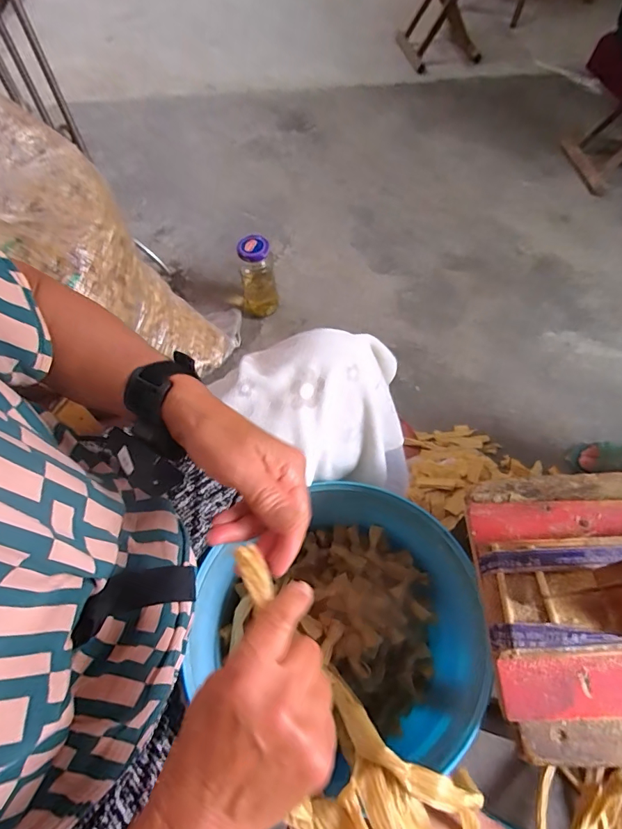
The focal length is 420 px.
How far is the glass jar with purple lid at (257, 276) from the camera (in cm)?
101.3
